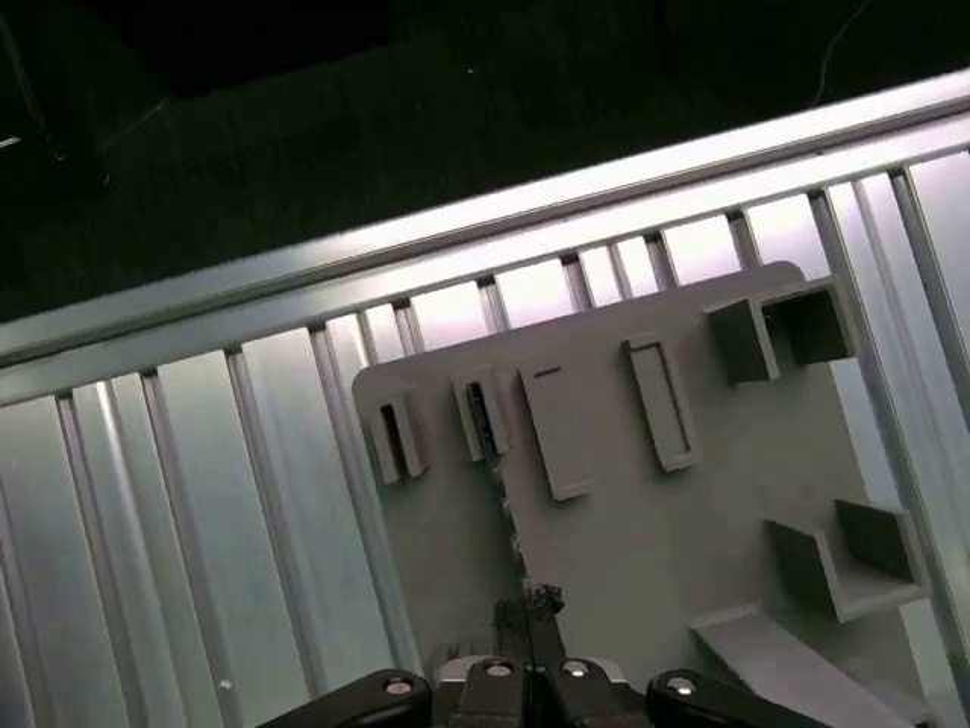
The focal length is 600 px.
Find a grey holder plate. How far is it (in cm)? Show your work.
Pixel: (647, 466)
Endpoints: (404, 591), (860, 475)
Size in pixels = sqrt((860 - 404)**2 + (591 - 475)**2) = 471 px
True size ~ 20.5 cm
Depth = focal length * true size / size in pixels = 600 * 20.5 / 471 = 26.1 cm
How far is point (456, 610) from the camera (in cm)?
25.8
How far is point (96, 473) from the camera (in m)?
0.27
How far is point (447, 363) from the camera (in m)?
0.26
